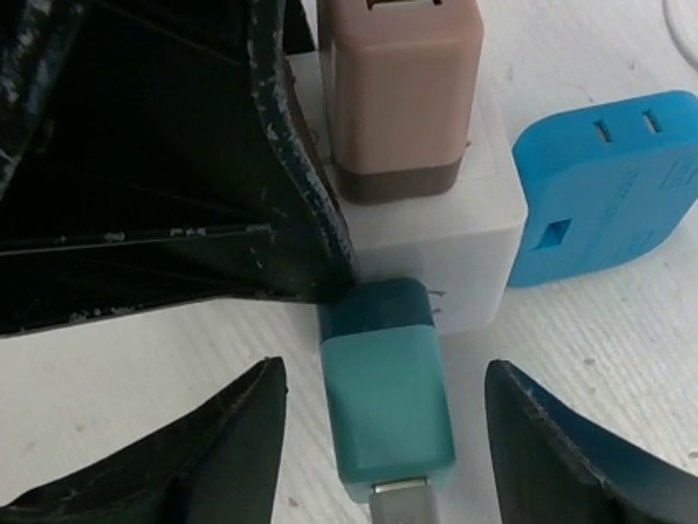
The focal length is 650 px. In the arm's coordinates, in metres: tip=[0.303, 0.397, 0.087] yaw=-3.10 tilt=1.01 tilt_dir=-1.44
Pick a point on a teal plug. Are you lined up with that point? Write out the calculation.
Teal plug: pixel (386, 354)
Spot straight below the gripper: (384, 376)
Gap right in the image ≈ 0.001 m
Gap up in the image ≈ 0.005 m
Image right, in the arm's axes = (cos(yaw), sin(yaw)) = (cos(-3.10), sin(-3.10)) = (-0.999, -0.042)
Image up, in the arm's axes = (-sin(yaw), cos(yaw)) = (0.042, -0.999)
Move = gap right · image right + gap up · image up = 0.001 · (-0.999, -0.042) + 0.005 · (0.042, -0.999) = (-0.001, -0.005) m
Target = tip + move = (0.303, 0.397) + (-0.001, -0.005) = (0.302, 0.392) m
Distance to move = √((-0.001)² + (-0.005)²) = 0.005 m
Lined up (within 0.02 m)? 0.005 < 0.02, so yes
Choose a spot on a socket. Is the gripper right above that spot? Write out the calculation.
Socket: pixel (427, 247)
Spot straight below the gripper: (384, 376)
Gap right in the image ≈ 0.010 m
Gap up in the image ≈ 0.028 m
Image right, in the arm's axes = (cos(yaw), sin(yaw)) = (cos(-3.10), sin(-3.10)) = (-0.999, -0.042)
Image up, in the arm's axes = (-sin(yaw), cos(yaw)) = (0.042, -0.999)
Move = gap right · image right + gap up · image up = 0.010 · (-0.999, -0.042) + 0.028 · (0.042, -0.999) = (-0.009, -0.028) m
Target = tip + move = (0.303, 0.397) + (-0.009, -0.028) = (0.294, 0.369) m
Distance to move = √((-0.009)² + (-0.028)²) = 0.029 m
Lined up (within 0.02 m)? 0.029 ≥ 0.02, so no
